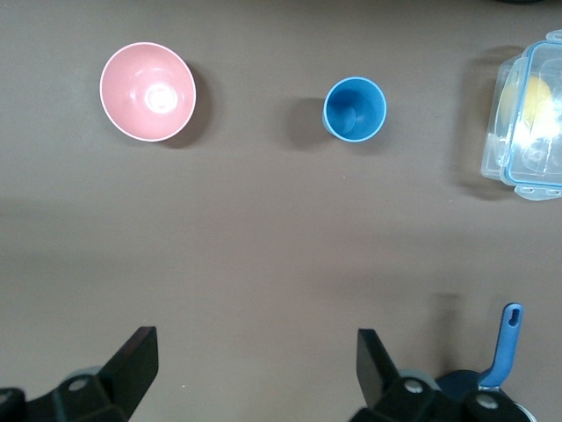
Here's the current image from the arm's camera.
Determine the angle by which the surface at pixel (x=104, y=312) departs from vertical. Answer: approximately 90°
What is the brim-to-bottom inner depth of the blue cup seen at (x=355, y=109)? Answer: approximately 9.9cm
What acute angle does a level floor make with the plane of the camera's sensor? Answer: approximately 10°
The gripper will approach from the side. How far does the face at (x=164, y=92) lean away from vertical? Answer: approximately 83°
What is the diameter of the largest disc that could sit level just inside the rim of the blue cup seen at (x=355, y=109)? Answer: approximately 7.5cm
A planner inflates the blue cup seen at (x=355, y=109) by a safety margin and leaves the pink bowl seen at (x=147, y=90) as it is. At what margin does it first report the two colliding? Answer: approximately 18.9cm
